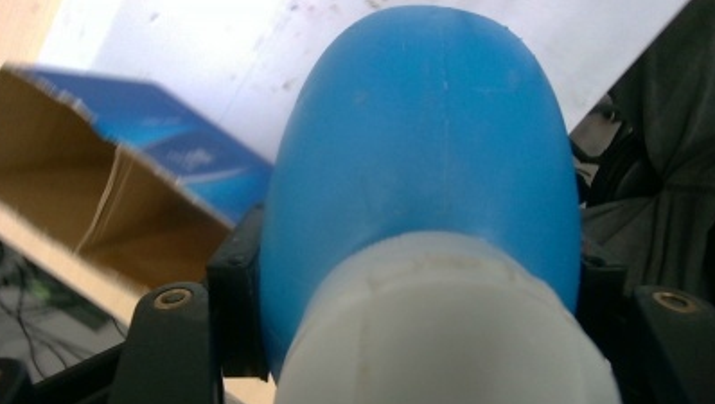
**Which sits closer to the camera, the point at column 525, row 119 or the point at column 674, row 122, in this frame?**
point at column 525, row 119

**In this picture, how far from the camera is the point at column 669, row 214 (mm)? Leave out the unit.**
478

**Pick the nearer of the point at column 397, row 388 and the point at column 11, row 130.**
point at column 397, row 388

